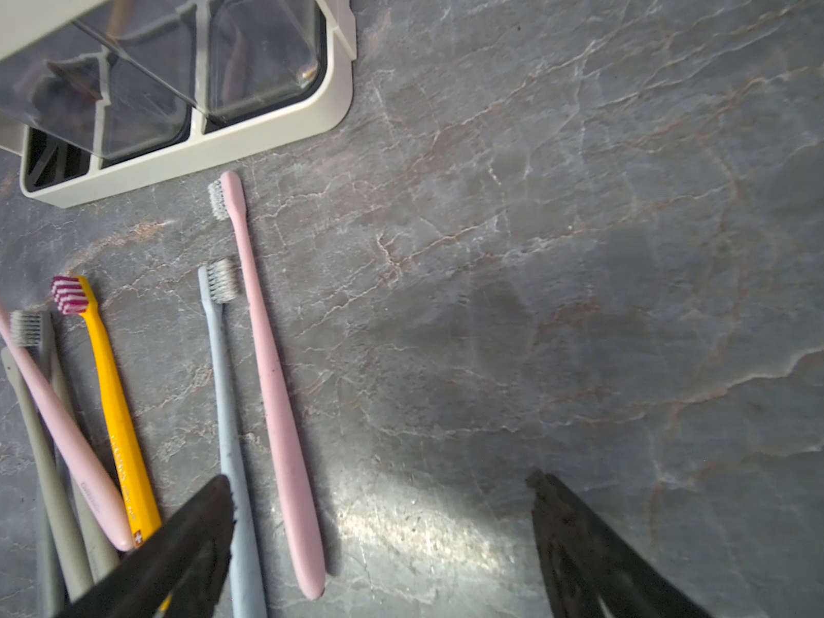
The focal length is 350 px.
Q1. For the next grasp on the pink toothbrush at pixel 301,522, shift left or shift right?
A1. left

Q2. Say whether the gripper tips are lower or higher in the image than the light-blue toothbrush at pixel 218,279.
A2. Lower.

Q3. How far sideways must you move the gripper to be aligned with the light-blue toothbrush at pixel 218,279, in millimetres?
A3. left: 82

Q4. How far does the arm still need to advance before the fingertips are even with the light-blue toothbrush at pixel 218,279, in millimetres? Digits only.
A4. 95

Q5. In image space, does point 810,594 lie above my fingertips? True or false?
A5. False.

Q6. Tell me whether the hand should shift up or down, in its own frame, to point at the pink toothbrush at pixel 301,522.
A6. down

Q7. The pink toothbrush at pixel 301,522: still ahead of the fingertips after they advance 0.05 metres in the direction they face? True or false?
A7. False.

